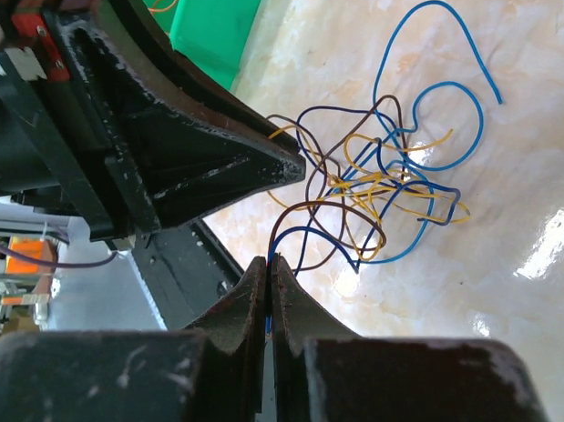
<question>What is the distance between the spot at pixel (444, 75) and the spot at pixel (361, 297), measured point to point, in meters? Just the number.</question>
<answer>0.148</answer>
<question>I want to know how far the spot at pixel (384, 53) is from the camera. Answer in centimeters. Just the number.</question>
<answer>24.7</answer>
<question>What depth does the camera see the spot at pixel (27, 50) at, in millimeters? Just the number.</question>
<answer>98</answer>
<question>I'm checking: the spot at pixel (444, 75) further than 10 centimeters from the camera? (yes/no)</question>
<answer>yes</answer>
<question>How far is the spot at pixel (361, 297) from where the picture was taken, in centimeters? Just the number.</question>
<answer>23.8</answer>
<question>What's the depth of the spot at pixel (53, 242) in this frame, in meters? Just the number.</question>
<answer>0.863</answer>
